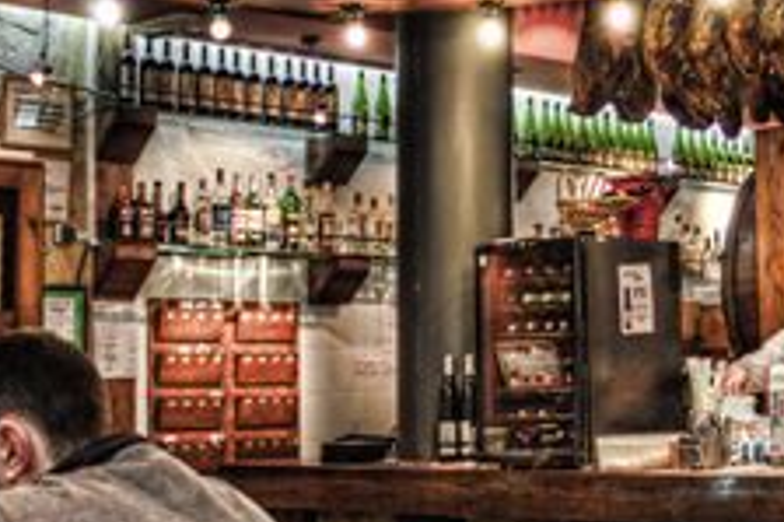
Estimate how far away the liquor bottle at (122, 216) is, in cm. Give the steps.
Edges: (120, 185), (119, 241)
Real size ≈ 27.0 cm
Size in the image = √((120 - 119)² + (241 - 185)²) = 56 px
Focal length ≈ 1900 px
Depth = focal length · real size / size in the image = 1900 · 27.0 / 56 = 916.1 cm
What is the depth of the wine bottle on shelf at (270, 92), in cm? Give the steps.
Edges: (271, 69), (274, 120)
Real size ≈ 26.3 cm
Size in the image = √((274 - 271)² + (120 - 69)²) = 51 px
Depth = focal length · real size / size in the image = 1900 · 26.3 / 51 = 979.8 cm
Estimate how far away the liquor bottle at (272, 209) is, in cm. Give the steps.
Edges: (271, 173), (274, 243)
Real size ≈ 36.7 cm
Size in the image = √((274 - 271)² + (243 - 173)²) = 70 px
Depth = focal length · real size / size in the image = 1900 · 36.7 / 70 = 996.1 cm
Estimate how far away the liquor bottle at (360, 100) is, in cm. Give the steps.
Edges: (360, 71), (360, 135)
Real size ≈ 35.2 cm
Size in the image = 135 - 71 = 64 px
Depth = focal length · real size / size in the image = 1900 · 35.2 / 64 = 1045.0 cm
